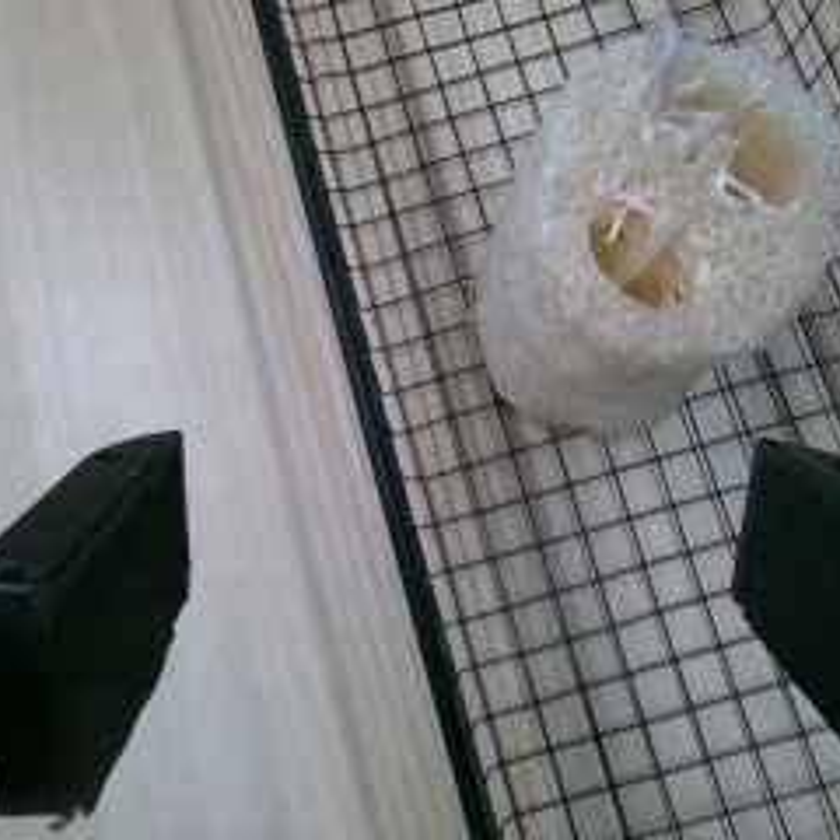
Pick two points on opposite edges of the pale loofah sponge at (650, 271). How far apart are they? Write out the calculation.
Actual size ≈ 8.7 cm
Edges: (591, 427), (734, 51)
Size in the image = √((734 - 591)² + (427 - 51)²) = 402 px
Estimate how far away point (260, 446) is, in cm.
22.2
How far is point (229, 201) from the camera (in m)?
0.237
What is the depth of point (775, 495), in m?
0.090
